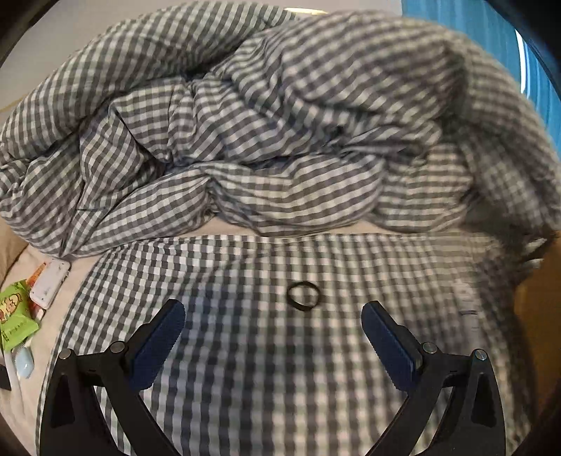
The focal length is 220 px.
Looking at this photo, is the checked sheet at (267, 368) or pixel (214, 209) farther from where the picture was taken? It would be pixel (214, 209).
